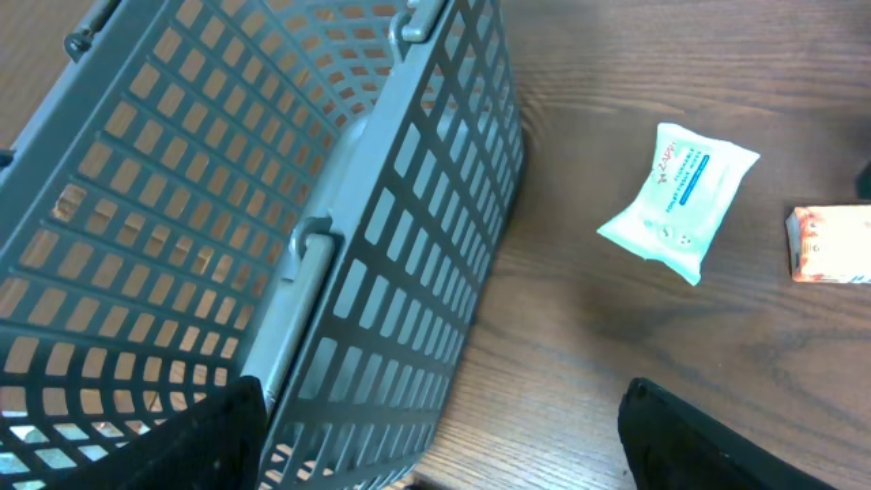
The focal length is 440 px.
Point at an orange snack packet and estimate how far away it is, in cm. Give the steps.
Location: (826, 229)
Edge pixels: (828, 207), (828, 282)
Apparent span = 282 - 207 = 75 px
Physical span ≈ 5.5 cm
Depth = focal length * physical span / apparent span = 440 * 5.5 / 75 = 32.3 cm
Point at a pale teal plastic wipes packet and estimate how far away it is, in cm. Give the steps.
Location: (667, 225)
Edge pixels: (646, 259), (712, 138)
Apparent span = sqrt((712 - 646)^2 + (259 - 138)^2) = 138 px
Physical span ≈ 12.2 cm
Depth = focal length * physical span / apparent span = 440 * 12.2 / 138 = 38.9 cm
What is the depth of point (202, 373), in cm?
42.5
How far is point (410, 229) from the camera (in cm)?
22.0
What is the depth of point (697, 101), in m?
0.420
